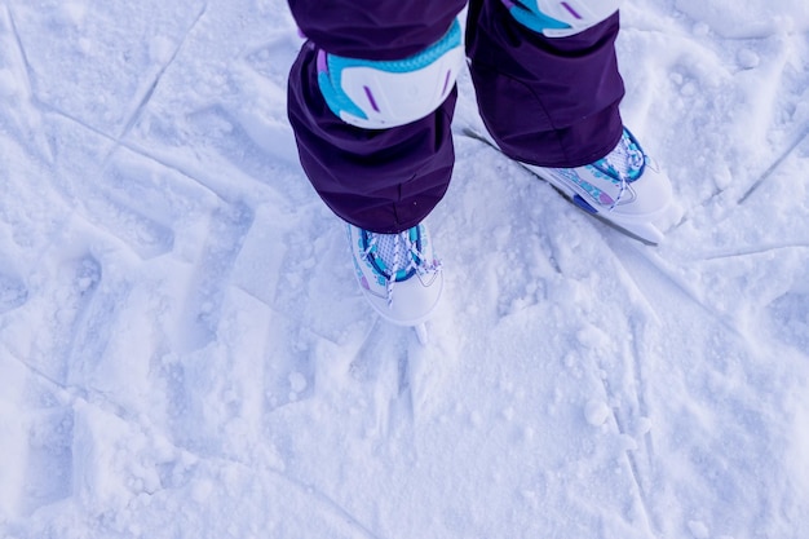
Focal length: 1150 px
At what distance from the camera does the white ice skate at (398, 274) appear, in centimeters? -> 111.1 cm.
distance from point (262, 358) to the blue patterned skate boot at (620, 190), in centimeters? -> 39.1 cm.
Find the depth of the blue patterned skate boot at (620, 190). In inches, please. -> 44.3 in.
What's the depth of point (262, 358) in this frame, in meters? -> 1.143 m.
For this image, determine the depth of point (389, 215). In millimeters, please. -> 1028 mm.
